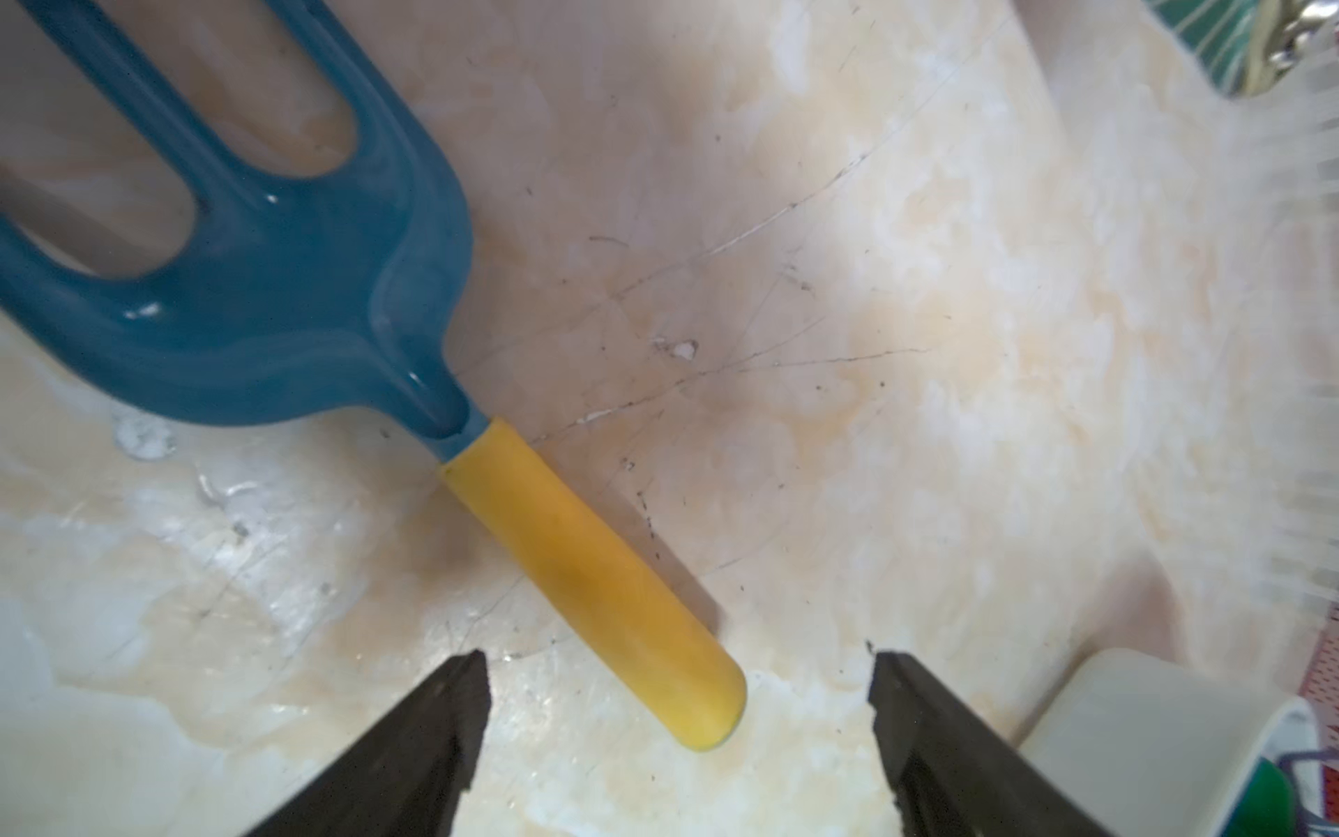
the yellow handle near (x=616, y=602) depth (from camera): 11.4 centimeters.
